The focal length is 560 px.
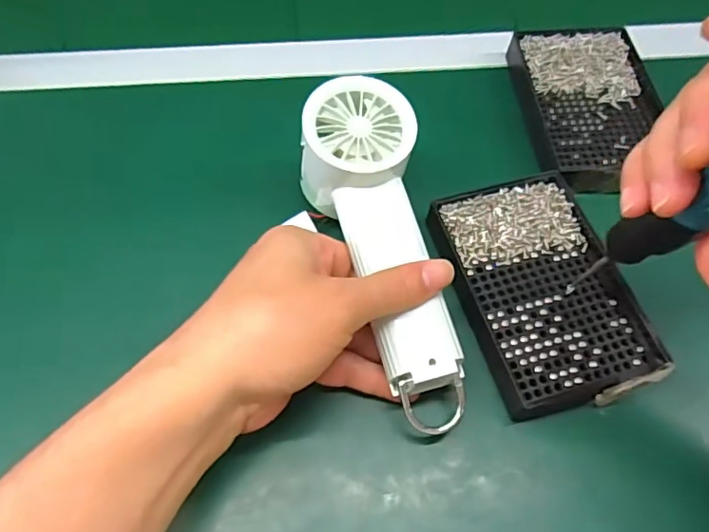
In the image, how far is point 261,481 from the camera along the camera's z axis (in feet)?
0.921

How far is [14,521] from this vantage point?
0.656ft

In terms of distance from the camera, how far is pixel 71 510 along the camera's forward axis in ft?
0.668

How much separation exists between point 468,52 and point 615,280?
0.229 meters

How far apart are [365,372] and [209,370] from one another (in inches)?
3.94

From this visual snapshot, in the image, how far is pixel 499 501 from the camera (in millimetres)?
284

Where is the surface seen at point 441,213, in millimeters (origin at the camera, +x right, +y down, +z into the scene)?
(53, -32, 343)

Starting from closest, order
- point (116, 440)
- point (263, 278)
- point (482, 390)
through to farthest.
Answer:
point (116, 440)
point (263, 278)
point (482, 390)

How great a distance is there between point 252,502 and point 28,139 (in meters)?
0.317

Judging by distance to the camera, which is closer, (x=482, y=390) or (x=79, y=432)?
(x=79, y=432)

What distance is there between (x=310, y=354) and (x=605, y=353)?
17.1 centimetres

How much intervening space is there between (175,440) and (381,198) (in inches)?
6.54

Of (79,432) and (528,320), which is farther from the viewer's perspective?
(528,320)

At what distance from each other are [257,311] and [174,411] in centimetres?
5.0

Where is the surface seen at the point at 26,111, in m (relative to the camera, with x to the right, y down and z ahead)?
(-0.244, -0.115, 0.414)

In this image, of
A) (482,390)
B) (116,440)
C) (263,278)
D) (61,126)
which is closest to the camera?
(116,440)

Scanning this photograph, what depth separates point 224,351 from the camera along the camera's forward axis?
22.3 cm

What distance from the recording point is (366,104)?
0.320 metres

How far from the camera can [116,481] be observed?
0.678 feet

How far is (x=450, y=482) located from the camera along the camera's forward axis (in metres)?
0.285

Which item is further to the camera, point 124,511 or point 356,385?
point 356,385

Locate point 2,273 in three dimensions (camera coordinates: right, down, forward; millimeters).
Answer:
(-249, 5, 394)

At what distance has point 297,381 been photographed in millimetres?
242
